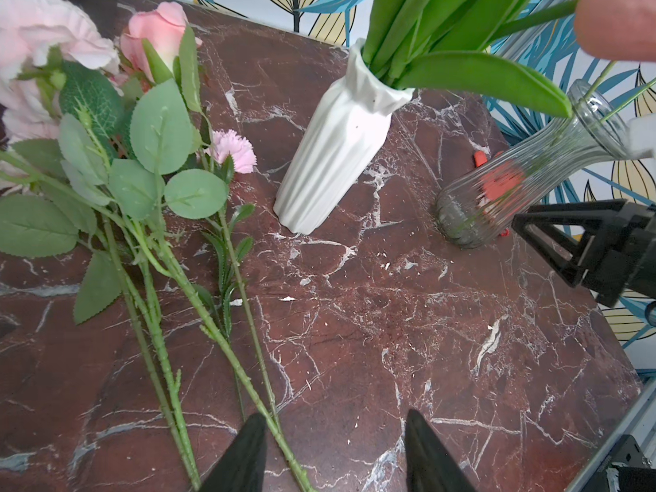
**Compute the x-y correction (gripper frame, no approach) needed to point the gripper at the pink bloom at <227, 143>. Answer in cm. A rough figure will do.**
Left 10 centimeters; up 5 centimeters

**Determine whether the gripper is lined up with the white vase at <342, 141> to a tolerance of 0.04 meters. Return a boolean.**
False

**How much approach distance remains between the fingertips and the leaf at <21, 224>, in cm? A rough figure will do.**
15 centimeters

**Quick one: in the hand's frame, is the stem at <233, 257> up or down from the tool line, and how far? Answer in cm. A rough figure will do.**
Down 3 centimeters

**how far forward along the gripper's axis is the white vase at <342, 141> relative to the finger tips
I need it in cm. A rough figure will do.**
18 centimeters

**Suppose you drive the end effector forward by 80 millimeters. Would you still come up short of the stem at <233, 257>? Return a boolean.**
True

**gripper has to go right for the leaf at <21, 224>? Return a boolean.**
False

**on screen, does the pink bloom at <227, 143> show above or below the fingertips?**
Above

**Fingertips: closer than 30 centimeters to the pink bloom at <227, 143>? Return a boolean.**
True

